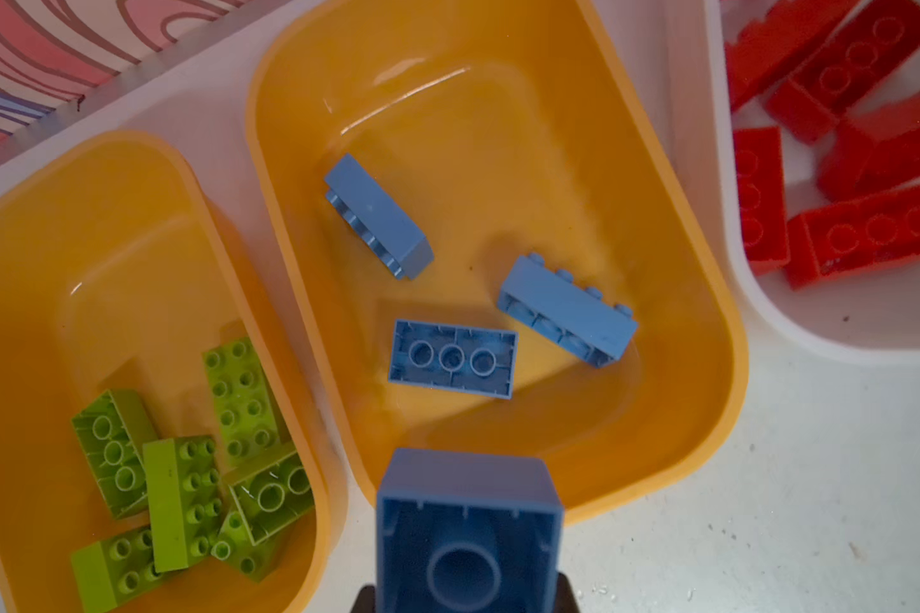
Query: Someone named the side of the lime green lego at column 112, row 427 that the blue lego at column 469, row 511 is on and got it wrong. Which side did they name, left or right?
Result: left
Query: Would moving the lime green lego at column 112, row 427 rightward in the camera view bring it horizontally closer to the blue lego at column 469, row 511?
Result: yes
Query: Moving the chunky blue studded plastic brick at column 567, row 312 and the blue lego at column 469, row 511 only sideways so that one eclipses the other as seen from the camera, which gets eclipsed, the blue lego at column 469, row 511 or the chunky blue studded plastic brick at column 567, row 312?
Result: the chunky blue studded plastic brick
